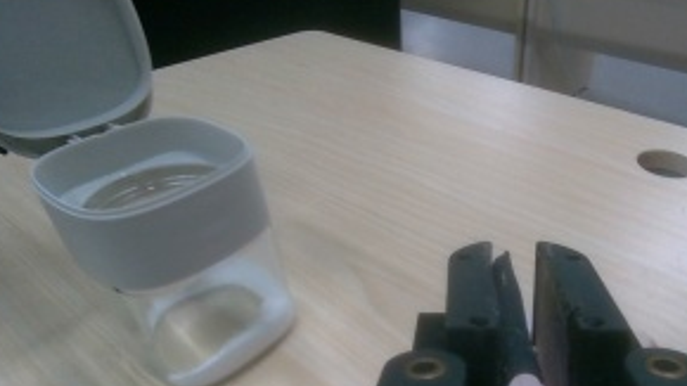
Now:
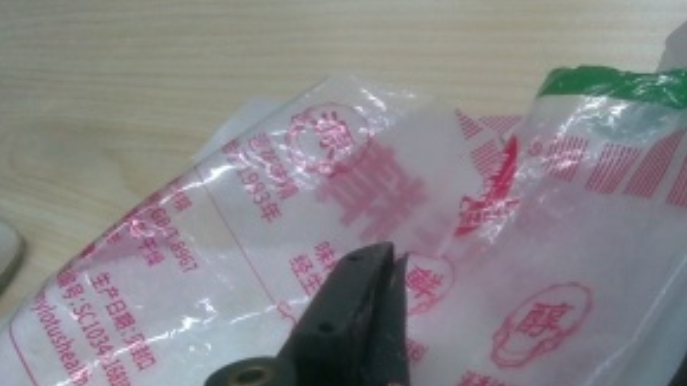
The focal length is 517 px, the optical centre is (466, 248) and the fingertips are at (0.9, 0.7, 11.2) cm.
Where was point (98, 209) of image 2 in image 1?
[347, 310]
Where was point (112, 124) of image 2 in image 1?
[356, 246]
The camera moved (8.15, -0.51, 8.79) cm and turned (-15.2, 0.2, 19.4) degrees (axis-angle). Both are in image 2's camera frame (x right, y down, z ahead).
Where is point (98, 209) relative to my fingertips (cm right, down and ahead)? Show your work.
In image 1: (347, 310)
Lens distortion: small
With the camera's turn undone = (347, 310) rotated by (15.2, -0.2, -19.4) degrees = (350, 211)
Disparity in x = 350 − 98 = 252 px
Pixels from centre = 350 − 466 = -116 px
Depth = (focal length × move right − pixels from centre × move ahead) ÷ disparity = (517 × 8.15 − (-116) × 8.79) ÷ 252 = (4213.55 − (-1019.64)) ÷ 252 = 5233.19 ÷ 252 = 20.8 cm
Right of the camera ≈ -15.0 cm
Down from the camera ≈ -1.6 cm
Offset = (right, down, depth) − fingertips = (-15.0, -1.6, 20.8) − (0.9, 0.7, 11.2) = (-15.9, -2.3, 9.6) cm
Between the fingers? no
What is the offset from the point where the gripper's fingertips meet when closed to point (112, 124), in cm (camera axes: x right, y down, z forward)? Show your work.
In image 1: (356, 246)
Lens distortion: small
With the camera's turn undone = (356, 246) rotated by (15.2, -0.2, -19.4) degrees = (333, 147)
Disparity in x = 333 − 112 = 221 px
Pixels from centre = 333 − 466 = -133 px
Depth = (focal length × move right − pixels from centre × move ahead) ÷ disparity = (517 × 8.15 − (-133) × 8.79) ÷ 221 = (4213.55 − (-1169.07)) ÷ 221 = 5382.62 ÷ 221 = 24.4 cm
Right of the camera ≈ -16.9 cm
Down from the camera ≈ -5.9 cm
Offset = (right, down, depth) − fingertips = (-16.9, -5.9, 24.4) − (0.9, 0.7, 11.2) = (-17.8, -6.6, 13.2) cm
Between the fingers? no
